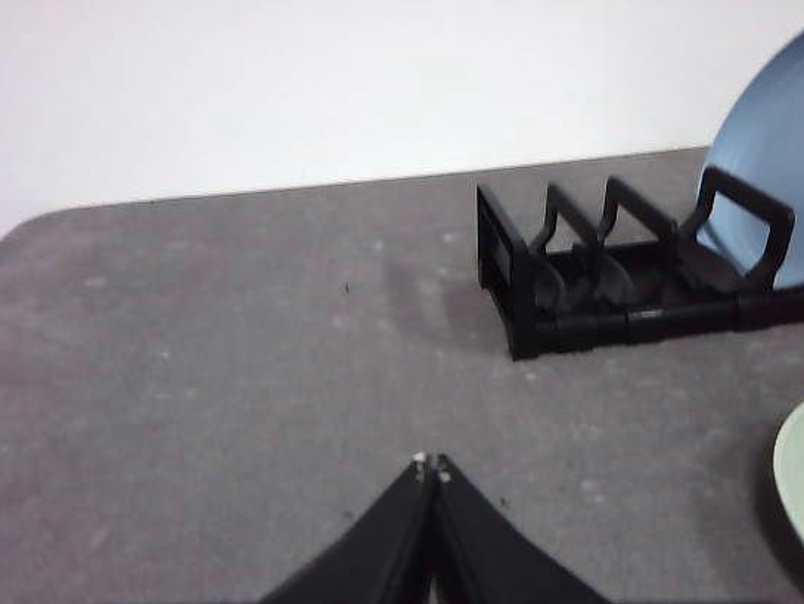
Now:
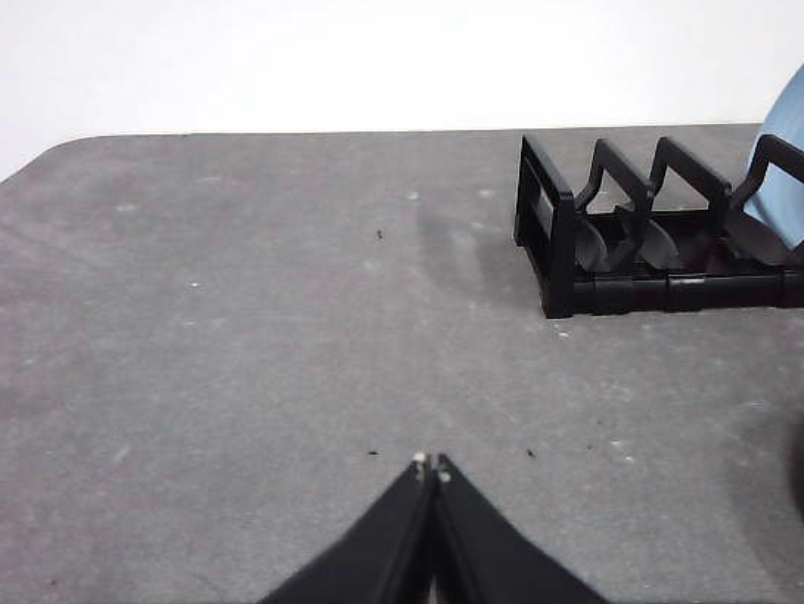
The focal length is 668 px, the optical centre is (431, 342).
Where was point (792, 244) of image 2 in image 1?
[745, 269]
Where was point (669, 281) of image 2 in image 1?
[627, 316]
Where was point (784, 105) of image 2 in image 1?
[724, 135]
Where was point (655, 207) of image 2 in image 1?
[609, 244]
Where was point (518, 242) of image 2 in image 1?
[483, 285]
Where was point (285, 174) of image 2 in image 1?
[252, 234]
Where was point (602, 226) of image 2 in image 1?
[561, 265]
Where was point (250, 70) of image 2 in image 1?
[211, 134]
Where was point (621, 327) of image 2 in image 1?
[586, 364]
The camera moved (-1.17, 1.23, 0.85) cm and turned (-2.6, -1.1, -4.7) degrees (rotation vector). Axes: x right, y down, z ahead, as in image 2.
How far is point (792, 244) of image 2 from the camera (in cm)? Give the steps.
In image 1: (745, 269)
Lens distortion: small
Corrected for the turn = (745, 269) rotated by (2.6, 1.1, 4.7) degrees = (769, 264)
Parallax in x = 769 - 792 = -23 px
Pixels from centre = 769 - 431 = 338 px
Depth = (focal length × move right - pixels from centre × move ahead) / parallax = (668 × (-1.17) - 338 × 0.85) / (-23) = (-781.56 - 287.3) / (-23) = -1068.86 / (-23) = 46.5 cm
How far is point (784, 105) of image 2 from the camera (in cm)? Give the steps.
In image 1: (724, 135)
Lens distortion: small
Corrected for the turn = (724, 135) rotated by (2.6, 1.1, 4.7) degrees = (762, 125)
Parallax in x = 762 - 784 = -22 px
Pixels from centre = 762 - 431 = 331 px
Depth = (focal length × move right - pixels from centre × move ahead) / parallax = (668 × (-1.17) - 331 × 0.85) / (-22) = (-781.56 - 281.35) / (-22) = -1062.91 / (-22) = 48.3 cm
